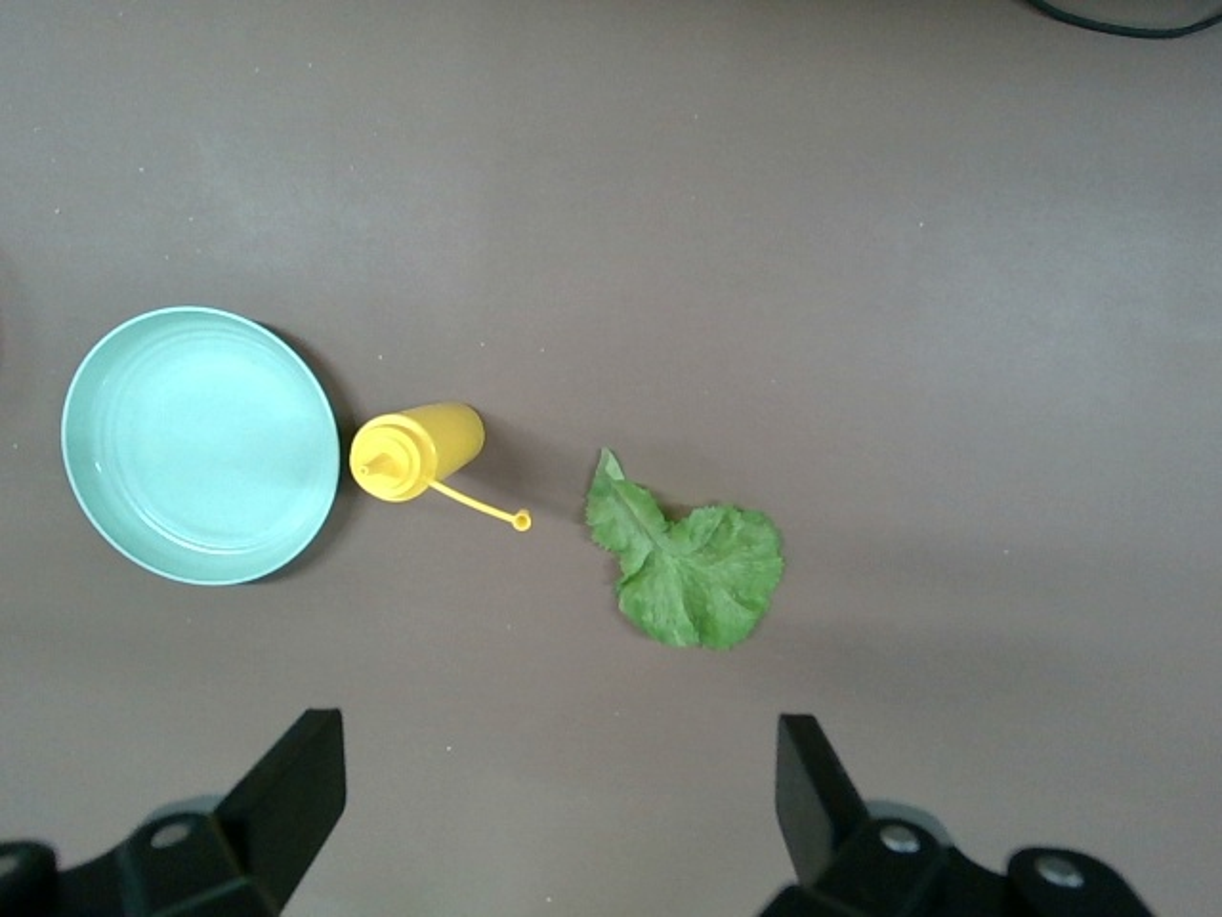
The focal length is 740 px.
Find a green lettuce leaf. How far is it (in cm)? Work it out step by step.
Location: (692, 570)
Opposite edges: (589, 527), (769, 602)
Size in the image = √((769 − 589)² + (602 − 527)²) = 195 px
Physical size ≈ 14.3 cm
Depth = focal length × physical size ÷ size in the image = 740 × 14.3 ÷ 195 = 54.3 cm
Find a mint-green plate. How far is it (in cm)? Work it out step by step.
Location: (201, 446)
Opposite edges: (97, 343), (304, 550)
Size in the image = √((304 − 97)² + (550 − 343)²) = 293 px
Physical size ≈ 20.1 cm
Depth = focal length × physical size ÷ size in the image = 740 × 20.1 ÷ 293 = 50.8 cm
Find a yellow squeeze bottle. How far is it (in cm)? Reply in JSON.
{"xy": [424, 453], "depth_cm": 39.5}
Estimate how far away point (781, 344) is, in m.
0.524
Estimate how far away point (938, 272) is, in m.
0.514
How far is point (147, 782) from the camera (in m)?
0.586
